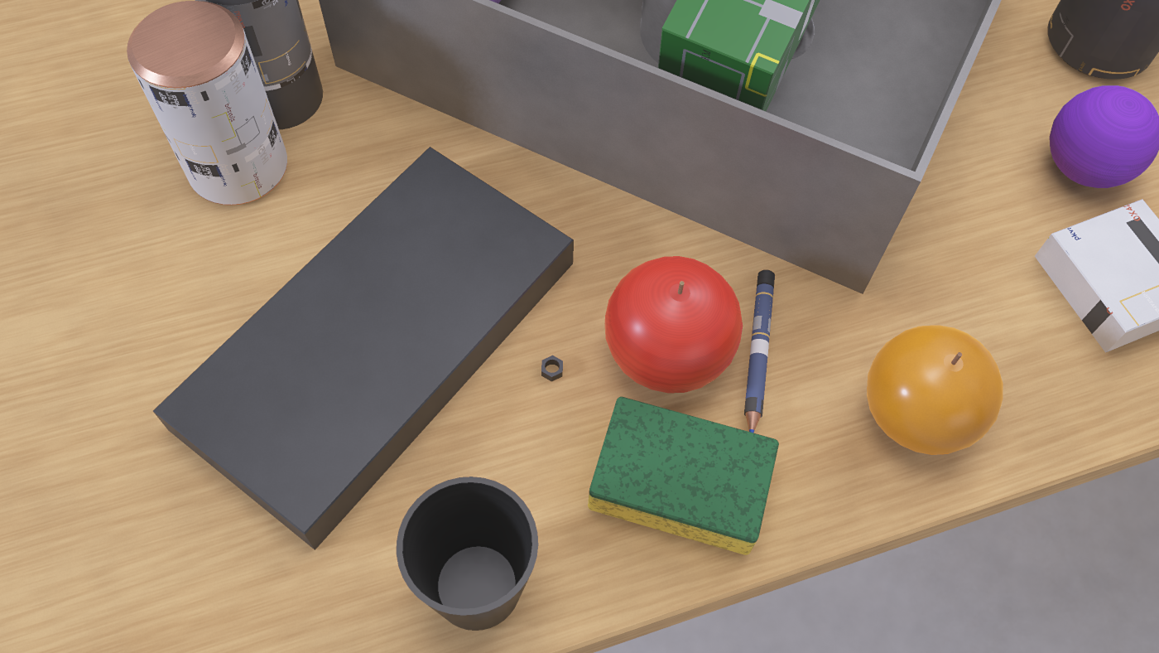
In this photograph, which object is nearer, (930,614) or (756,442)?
(756,442)

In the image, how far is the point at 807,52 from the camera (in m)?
0.768

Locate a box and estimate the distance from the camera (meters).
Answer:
(1109, 273), 0.654 meters

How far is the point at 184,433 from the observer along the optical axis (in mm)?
586

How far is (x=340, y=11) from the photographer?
0.698 m

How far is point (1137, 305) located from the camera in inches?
25.33

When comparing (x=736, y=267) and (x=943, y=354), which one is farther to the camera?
(x=736, y=267)

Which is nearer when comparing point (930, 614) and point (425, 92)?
point (425, 92)

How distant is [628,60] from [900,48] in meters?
0.270

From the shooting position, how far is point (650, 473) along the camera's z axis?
22.94 inches

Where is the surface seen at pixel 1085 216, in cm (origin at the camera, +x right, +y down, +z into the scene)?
(33.9, -7.4, 70.8)

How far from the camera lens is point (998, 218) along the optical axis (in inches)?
27.79

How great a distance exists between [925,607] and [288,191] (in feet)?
3.000

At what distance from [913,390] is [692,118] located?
199 mm

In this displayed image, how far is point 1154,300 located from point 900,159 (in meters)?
0.182

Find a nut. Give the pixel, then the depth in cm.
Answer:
(551, 361), 64.2 cm

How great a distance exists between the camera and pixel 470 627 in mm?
553

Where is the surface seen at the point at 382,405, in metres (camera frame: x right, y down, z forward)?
(-0.111, 0.045, 0.597)

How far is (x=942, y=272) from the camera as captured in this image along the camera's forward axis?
2.245 ft
